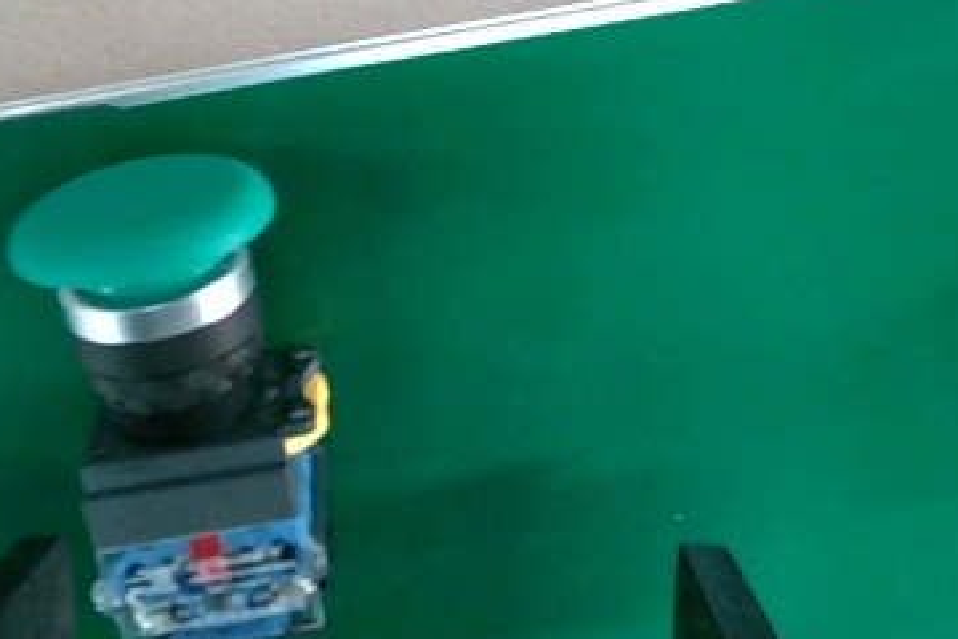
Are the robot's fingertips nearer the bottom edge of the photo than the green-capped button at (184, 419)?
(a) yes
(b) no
a
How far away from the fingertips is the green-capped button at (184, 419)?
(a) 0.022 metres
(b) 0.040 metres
b
